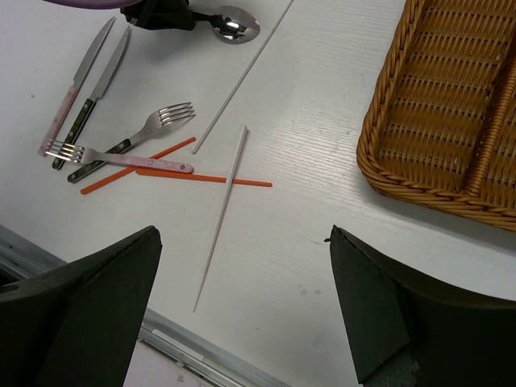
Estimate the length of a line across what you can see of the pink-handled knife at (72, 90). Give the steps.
Real span ≈ 22.8 cm
Endpoints: (40, 155), (108, 20)
Apparent span = sqrt((108 - 40)^2 + (155 - 20)^2) = 151 px
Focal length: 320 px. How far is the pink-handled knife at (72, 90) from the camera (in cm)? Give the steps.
Depth = focal length * real span / apparent span = 320 * 22.8 / 151 = 48.3 cm
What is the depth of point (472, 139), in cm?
31.3
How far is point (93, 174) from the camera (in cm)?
44.6
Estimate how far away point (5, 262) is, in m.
0.47
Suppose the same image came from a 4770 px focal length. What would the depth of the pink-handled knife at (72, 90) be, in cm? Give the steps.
Depth = focal length * real span / apparent span = 4770 * 22.8 / 151 = 720.2 cm
